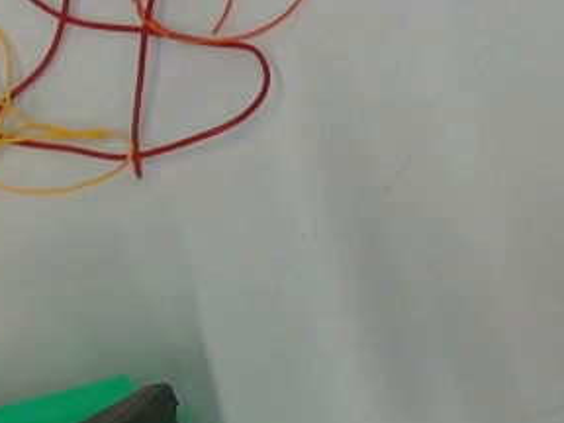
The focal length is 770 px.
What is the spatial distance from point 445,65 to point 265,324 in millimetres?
154

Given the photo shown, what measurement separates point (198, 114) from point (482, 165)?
14.4 centimetres

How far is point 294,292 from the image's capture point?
14.59 inches

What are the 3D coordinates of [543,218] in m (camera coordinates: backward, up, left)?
(-0.353, -0.003, -0.123)

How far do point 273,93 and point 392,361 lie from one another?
146mm

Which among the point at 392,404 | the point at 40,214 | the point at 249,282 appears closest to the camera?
the point at 392,404

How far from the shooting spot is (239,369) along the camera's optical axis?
36.8 centimetres

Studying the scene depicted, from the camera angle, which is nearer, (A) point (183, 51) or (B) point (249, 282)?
(B) point (249, 282)

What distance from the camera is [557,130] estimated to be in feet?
1.187

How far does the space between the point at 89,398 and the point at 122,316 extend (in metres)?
0.091

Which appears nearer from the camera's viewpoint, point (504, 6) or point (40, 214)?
point (504, 6)

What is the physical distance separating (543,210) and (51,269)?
24.4 centimetres

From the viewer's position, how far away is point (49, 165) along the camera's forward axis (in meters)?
0.413

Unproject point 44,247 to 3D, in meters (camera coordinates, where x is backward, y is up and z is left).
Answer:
(-0.404, -0.019, 0.118)

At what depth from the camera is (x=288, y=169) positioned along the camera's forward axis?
386mm

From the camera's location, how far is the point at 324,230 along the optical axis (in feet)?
1.230

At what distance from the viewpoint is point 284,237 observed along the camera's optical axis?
0.378m

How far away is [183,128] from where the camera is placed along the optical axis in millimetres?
402

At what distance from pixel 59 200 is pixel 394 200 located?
0.555 feet

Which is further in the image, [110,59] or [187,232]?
[110,59]

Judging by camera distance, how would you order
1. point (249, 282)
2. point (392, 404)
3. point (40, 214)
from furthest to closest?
point (40, 214) → point (249, 282) → point (392, 404)

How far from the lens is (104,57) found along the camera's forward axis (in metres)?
0.420

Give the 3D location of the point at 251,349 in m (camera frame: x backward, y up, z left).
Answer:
(-0.369, -0.066, 0.014)
